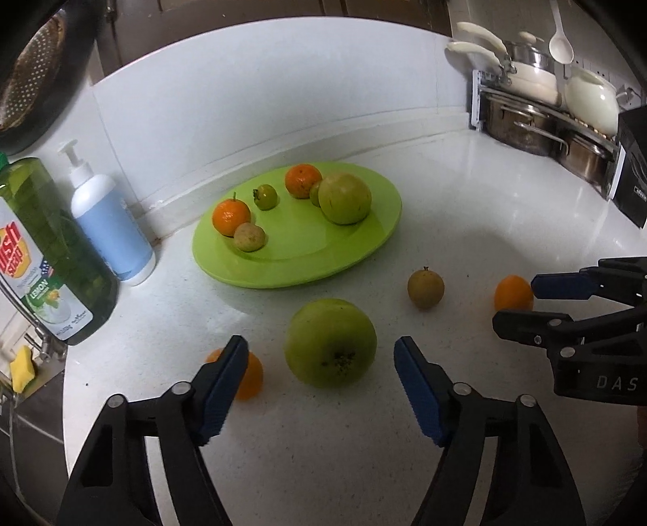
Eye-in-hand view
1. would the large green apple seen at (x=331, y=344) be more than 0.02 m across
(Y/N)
Y.
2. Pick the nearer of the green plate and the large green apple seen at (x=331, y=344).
large green apple
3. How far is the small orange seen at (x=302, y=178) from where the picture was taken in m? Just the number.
0.262
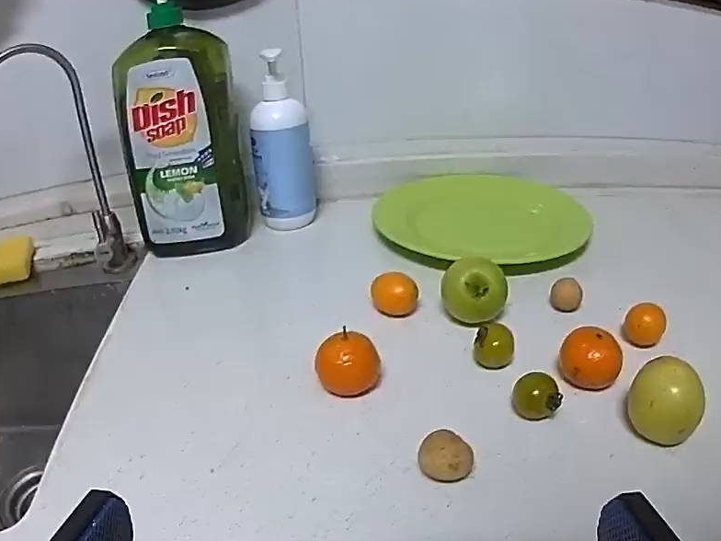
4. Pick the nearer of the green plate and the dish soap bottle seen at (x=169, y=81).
dish soap bottle
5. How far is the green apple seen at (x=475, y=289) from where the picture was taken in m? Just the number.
0.402
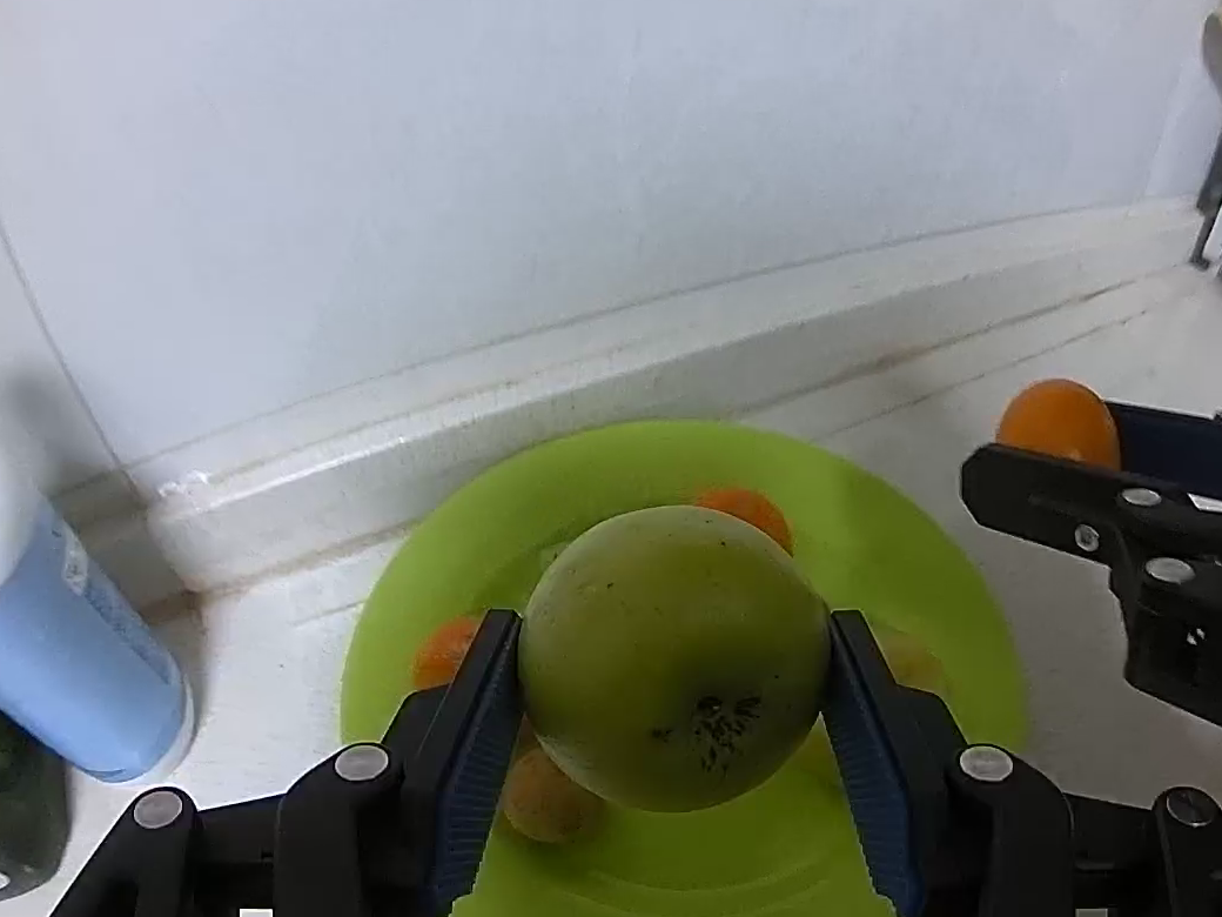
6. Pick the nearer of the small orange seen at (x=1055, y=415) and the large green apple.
large green apple
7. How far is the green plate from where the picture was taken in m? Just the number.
0.171
